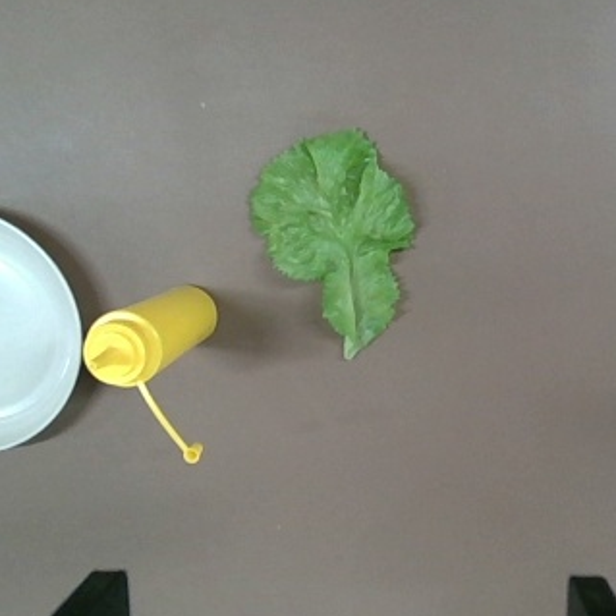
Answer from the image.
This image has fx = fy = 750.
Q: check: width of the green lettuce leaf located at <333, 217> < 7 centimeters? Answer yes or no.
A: no
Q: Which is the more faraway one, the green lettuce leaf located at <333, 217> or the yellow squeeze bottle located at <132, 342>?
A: green lettuce leaf
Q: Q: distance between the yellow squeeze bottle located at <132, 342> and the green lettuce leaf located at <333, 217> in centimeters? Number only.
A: 18.4
